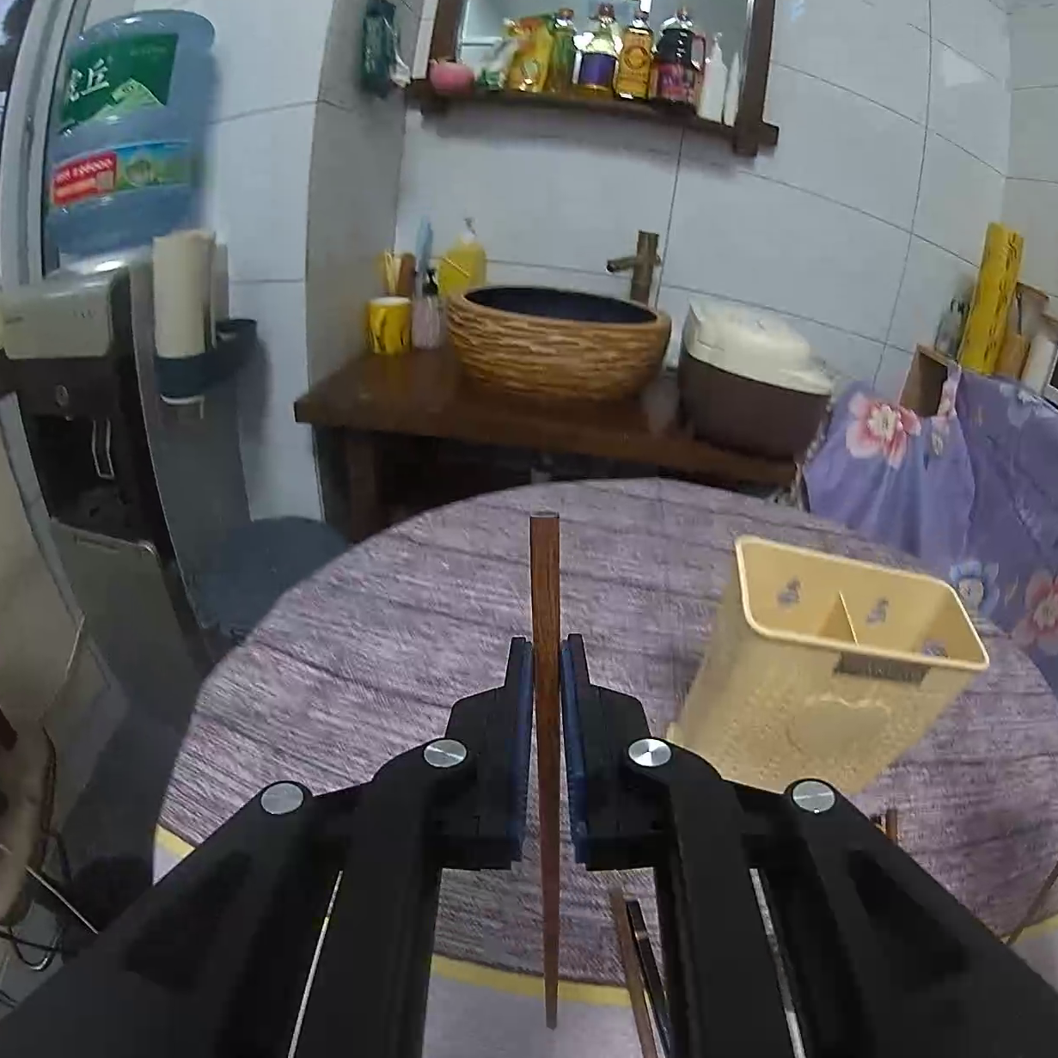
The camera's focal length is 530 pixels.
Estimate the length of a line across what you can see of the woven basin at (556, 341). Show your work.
Actual span ≈ 33.3 cm
Edge pixels: (454, 346), (666, 346)
Span in the image = 666 - 454 = 212 px
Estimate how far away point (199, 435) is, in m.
0.724
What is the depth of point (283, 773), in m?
0.263
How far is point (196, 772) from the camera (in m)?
0.245
